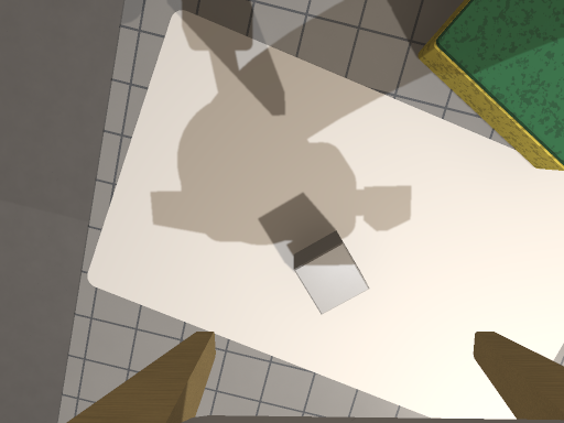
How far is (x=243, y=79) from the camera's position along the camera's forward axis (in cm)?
24.6

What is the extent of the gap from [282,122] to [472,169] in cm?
13.2

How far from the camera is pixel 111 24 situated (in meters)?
1.05

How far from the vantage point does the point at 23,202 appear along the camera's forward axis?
1.15 metres

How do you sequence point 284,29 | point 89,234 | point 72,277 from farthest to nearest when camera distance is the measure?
point 72,277 → point 89,234 → point 284,29

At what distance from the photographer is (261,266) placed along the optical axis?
0.27 m

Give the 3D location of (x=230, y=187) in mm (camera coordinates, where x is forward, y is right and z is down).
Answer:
(259, -36, -16)

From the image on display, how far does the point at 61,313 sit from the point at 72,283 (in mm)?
112

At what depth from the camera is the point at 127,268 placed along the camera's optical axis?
0.889ft

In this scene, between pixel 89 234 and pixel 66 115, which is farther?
pixel 66 115

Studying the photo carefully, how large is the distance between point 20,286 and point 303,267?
1.30m

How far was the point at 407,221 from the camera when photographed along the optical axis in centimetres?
25.9

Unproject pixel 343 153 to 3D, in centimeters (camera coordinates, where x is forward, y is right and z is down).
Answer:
(25.2, 4.1, -3.9)

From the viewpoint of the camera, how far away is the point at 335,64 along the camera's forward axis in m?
0.24

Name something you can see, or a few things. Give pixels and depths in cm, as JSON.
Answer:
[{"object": "sponge", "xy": [508, 71], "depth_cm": 20.5}, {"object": "cube", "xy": [328, 272], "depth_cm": 23.1}]

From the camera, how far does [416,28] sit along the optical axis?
23.8 cm

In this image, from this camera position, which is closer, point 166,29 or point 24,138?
point 166,29

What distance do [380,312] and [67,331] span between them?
1.26 m
